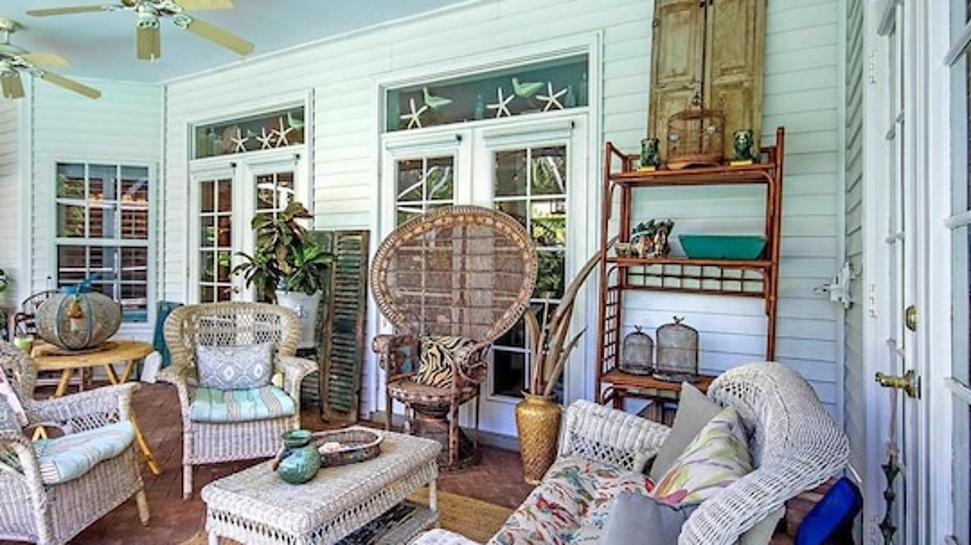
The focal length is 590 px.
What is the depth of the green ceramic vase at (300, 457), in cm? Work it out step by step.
Edge pixels: (297, 429), (297, 485)
True size: about 19.4 cm
Apparent size = 485 - 429 = 56 px
Depth = focal length * true size / apparent size = 590 * 19.4 / 56 = 204.4 cm
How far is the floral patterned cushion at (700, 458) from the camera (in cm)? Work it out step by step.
Edge pixels: (737, 413), (659, 501)
True size: about 29.0 cm
Apparent size = sqrt((737 - 659)^2 + (501 - 413)^2) = 118 px
Depth = focal length * true size / apparent size = 590 * 29.0 / 118 = 145.0 cm
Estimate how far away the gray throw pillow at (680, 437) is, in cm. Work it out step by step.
Edge pixels: (715, 401), (649, 476)
True size: about 33.1 cm
Apparent size = sqrt((715 - 649)^2 + (476 - 401)^2) = 100 px
Depth = focal length * true size / apparent size = 590 * 33.1 / 100 = 195.3 cm
